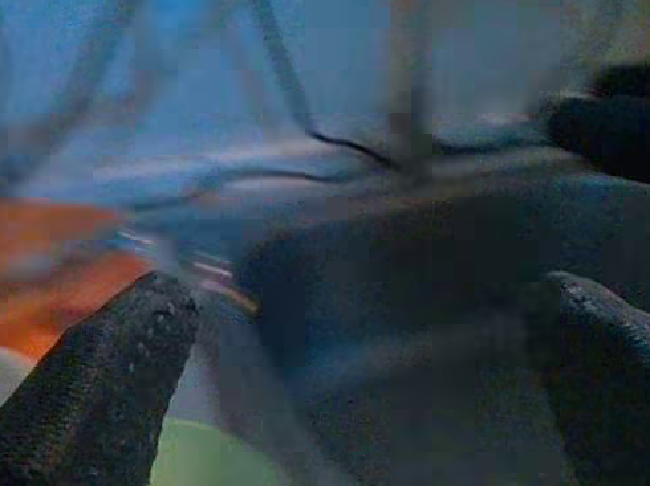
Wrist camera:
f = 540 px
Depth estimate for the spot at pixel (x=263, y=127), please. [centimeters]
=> It's roughly 53.1 cm from the lens.
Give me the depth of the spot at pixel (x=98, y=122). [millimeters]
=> Looks like 465 mm.
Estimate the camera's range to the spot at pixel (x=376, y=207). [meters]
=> 0.509 m or so.
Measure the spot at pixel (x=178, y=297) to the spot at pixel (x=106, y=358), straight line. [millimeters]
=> About 23 mm apart.
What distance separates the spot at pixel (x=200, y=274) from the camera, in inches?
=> I'd say 14.8 in.
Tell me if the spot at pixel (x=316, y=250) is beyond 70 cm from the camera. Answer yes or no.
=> no
